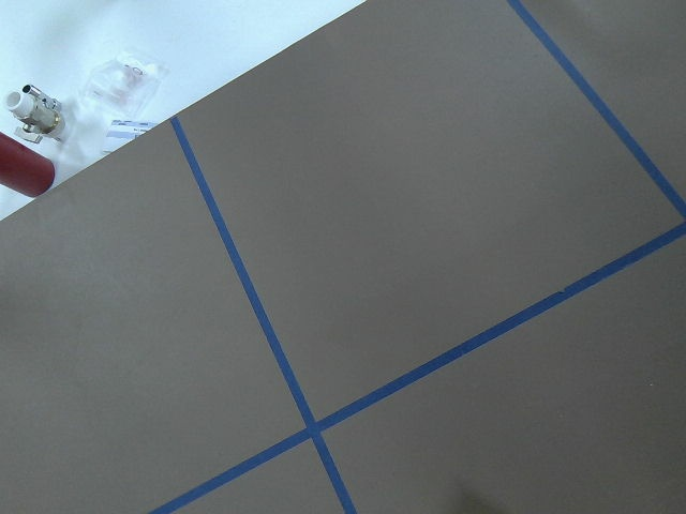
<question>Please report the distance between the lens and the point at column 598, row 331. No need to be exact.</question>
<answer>~0.45 m</answer>
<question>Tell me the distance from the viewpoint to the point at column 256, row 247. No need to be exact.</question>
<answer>~0.54 m</answer>
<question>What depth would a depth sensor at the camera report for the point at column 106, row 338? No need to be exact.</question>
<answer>~0.55 m</answer>
